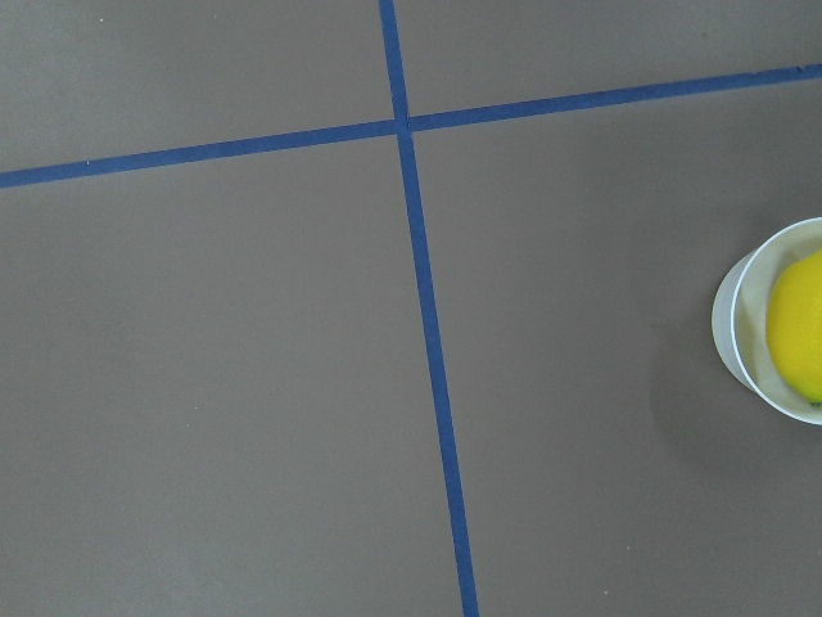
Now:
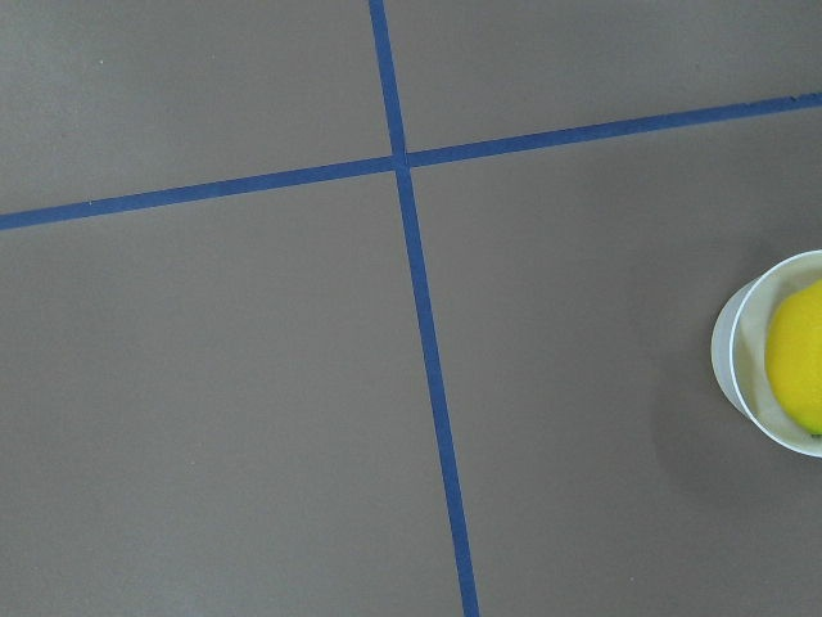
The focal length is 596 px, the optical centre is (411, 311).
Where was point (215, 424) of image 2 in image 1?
[212, 388]
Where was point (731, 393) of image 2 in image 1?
[732, 364]
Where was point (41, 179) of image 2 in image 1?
[39, 138]
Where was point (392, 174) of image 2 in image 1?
[394, 138]
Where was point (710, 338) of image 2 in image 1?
[711, 308]
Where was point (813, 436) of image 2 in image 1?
[813, 404]
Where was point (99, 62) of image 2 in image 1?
[99, 20]
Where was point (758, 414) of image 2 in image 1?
[759, 384]
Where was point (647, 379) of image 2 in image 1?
[648, 349]
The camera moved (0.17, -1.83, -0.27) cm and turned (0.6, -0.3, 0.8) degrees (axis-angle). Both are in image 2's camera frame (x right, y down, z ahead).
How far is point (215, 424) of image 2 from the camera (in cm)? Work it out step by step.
Same point in image 1: (212, 388)
Lens distortion: small
With the camera's turn undone = (212, 388) rotated by (-0.6, 0.3, -0.8) degrees = (216, 397)
Shift in y = 397 - 424 = -27 px
Pixels from centre = 397 - 311 = 86 px
Depth = (focal length · move down - pixels from centre · move ahead) / shift = (596 · (-1.83) - 86 · (-0.27)) / (-27) = (-1090.68 - (-23.22)) / (-27) = -1067.46 / (-27) = 39.5 cm
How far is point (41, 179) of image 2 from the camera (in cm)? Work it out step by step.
Same point in image 1: (39, 138)
Lens distortion: small
With the camera's turn undone = (39, 138) rotated by (-0.6, 0.3, -0.8) degrees = (42, 150)
Shift in y = 150 - 179 = -29 px
Pixels from centre = 150 - 311 = -161 px
Depth = (focal length · move down - pixels from centre · move ahead) / shift = (596 · (-1.83) - (-161) · (-0.27)) / (-29) = (-1090.68 - 43.47) / (-29) = -1134.15 / (-29) = 39.1 cm
